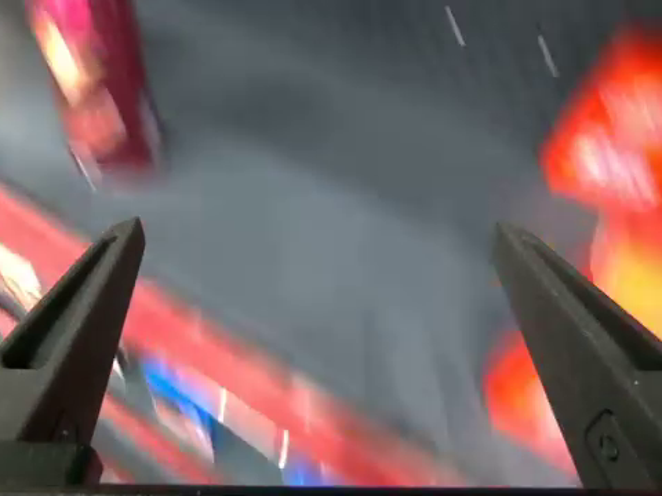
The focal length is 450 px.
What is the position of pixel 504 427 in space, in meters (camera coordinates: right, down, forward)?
(0.089, 0.094, 0.244)

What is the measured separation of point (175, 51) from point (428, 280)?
33.1cm

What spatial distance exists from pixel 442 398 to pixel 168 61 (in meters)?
0.38

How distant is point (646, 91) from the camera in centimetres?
31.7

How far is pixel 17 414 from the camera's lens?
0.06m

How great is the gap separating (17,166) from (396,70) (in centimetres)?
32.9

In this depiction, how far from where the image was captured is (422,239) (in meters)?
0.32

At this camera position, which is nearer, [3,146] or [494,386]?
[494,386]

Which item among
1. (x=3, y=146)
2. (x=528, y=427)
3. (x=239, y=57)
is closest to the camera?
(x=528, y=427)

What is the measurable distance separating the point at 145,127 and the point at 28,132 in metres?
0.12

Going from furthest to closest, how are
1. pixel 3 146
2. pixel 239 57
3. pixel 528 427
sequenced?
pixel 239 57 > pixel 3 146 > pixel 528 427

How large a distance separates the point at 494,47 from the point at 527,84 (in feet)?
0.14

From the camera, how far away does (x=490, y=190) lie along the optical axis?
36.1cm

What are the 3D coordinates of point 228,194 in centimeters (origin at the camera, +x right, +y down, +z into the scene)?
(-7.4, -3.8, 31.9)

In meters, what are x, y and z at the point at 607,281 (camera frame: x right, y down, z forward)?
(0.179, 0.022, 0.311)

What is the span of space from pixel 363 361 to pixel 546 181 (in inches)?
9.01

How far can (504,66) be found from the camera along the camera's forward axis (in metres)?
0.39

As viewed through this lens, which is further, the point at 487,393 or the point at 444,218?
the point at 444,218

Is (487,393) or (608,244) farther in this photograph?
(608,244)

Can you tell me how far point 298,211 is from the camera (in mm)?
319

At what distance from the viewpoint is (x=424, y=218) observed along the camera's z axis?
33.2 cm

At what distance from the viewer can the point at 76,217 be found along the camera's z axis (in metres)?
0.28

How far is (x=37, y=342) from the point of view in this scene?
78 millimetres
